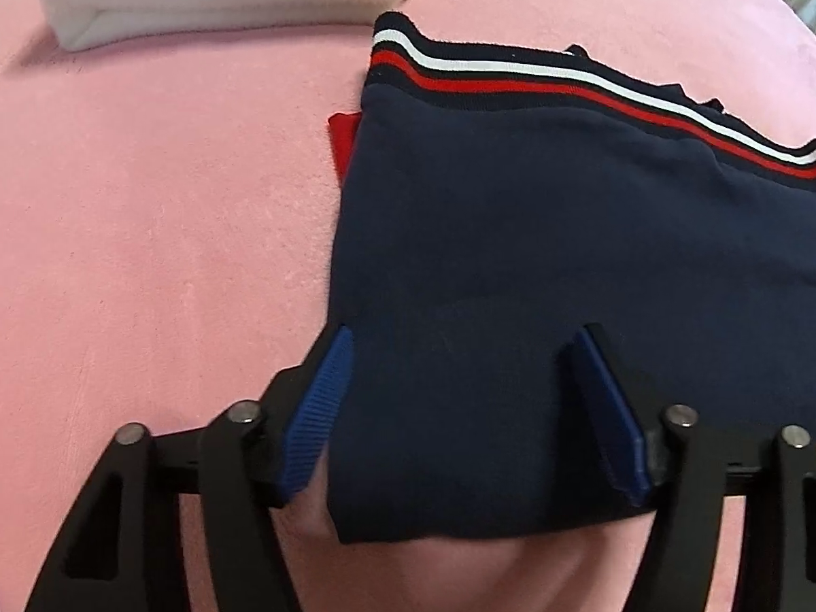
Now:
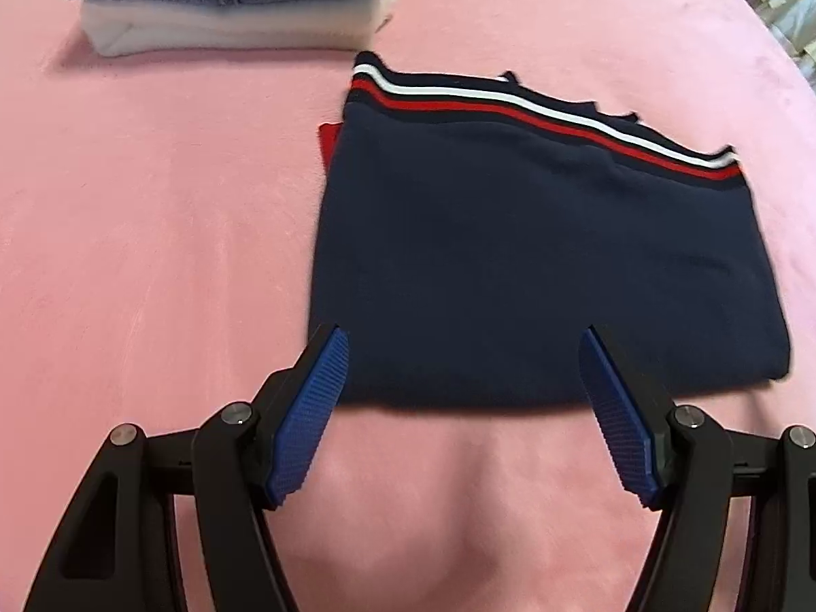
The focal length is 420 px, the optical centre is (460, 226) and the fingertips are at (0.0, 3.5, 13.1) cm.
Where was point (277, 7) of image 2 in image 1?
out of view
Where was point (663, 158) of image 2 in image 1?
[754, 152]
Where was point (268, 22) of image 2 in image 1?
out of view
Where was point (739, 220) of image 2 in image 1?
out of view
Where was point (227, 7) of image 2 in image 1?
out of view
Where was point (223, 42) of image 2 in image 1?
[206, 22]
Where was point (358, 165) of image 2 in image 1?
[384, 171]
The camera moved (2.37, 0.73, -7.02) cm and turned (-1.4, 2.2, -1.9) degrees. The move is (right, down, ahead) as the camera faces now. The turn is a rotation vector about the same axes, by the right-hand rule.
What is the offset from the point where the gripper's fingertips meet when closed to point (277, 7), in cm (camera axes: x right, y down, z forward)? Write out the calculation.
Match in image 1: out of view, so can't triangulate
Estimated depth ≈ 23.5 cm
Right of the camera ≈ -12.3 cm
Down from the camera ≈ -14.8 cm
From the fingertips = (right, down, depth) - fingertips = (-12.3, -14.8, 23.5) - (0.0, 3.5, 13.1) = (-12.3, -18.3, 10.4) cm
If I closed now, would that point be between the fingertips? no
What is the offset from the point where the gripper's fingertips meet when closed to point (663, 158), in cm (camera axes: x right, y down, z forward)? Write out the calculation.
Match in image 1: (754, 152)
Lens distortion: too large to triangulate
Estimated depth ≈ 28.1 cm
Right of the camera ≈ 15.0 cm
Down from the camera ≈ -5.1 cm
From the fingertips = (right, down, depth) - fingertips = (15.0, -5.1, 28.1) - (0.0, 3.5, 13.1) = (15.0, -8.6, 15.0) cm
If I closed now, would that point be between the fingertips? no
